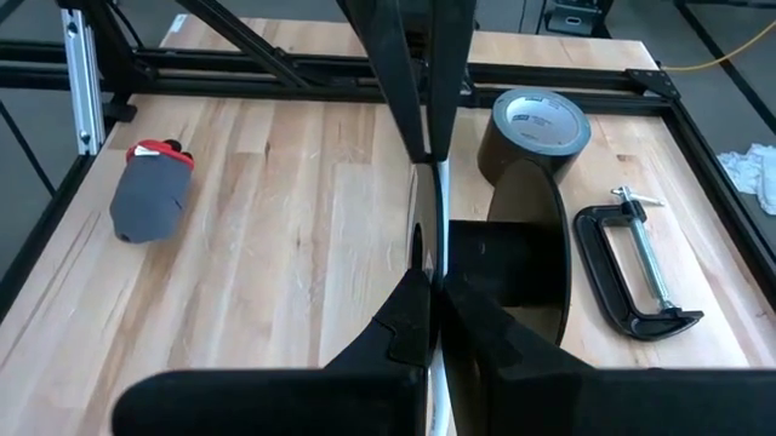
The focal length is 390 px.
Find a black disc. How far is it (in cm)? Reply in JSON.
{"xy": [526, 204], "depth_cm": 12.7}
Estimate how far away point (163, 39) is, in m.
0.579
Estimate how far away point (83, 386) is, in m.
0.311
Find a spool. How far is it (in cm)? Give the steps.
Location: (537, 131)
Endpoints: (484, 136), (589, 136)
Apparent size = 589 - 484 = 105 px
Real size ≈ 10.9 cm
Distance = focal length · real size / apparent size = 390 · 10.9 / 105 = 40.5 cm
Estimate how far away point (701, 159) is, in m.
0.486
